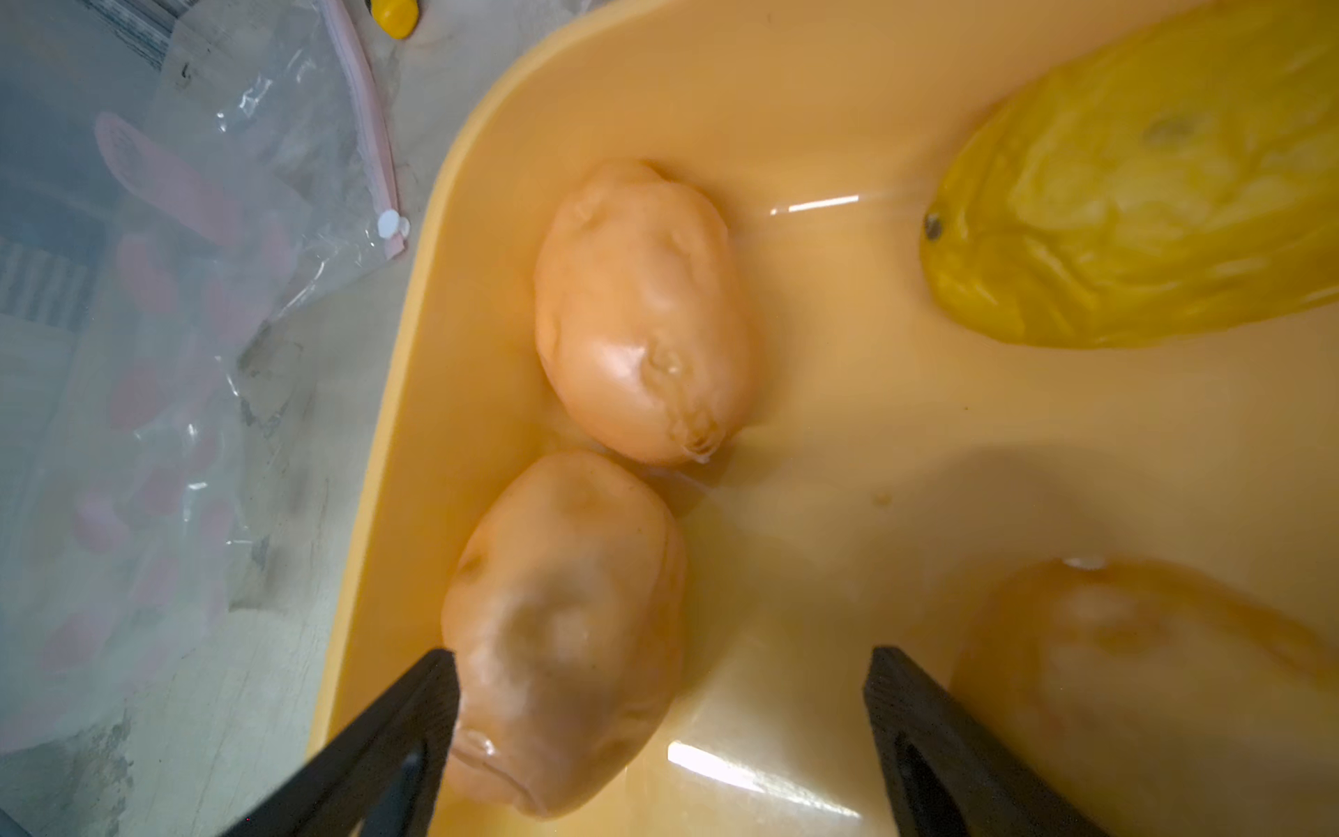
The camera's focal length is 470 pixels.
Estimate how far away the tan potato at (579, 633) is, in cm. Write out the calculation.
Physical size ≈ 6.4 cm
Edge pixels: (442, 631), (683, 636)
Size in the image = √((683 - 442)² + (636 - 631)²) = 241 px
Distance from the camera = focal length × physical size / size in the image = 470 × 6.4 / 241 = 12.5 cm
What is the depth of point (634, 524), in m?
0.13
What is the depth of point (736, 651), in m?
0.15
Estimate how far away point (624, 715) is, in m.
0.12
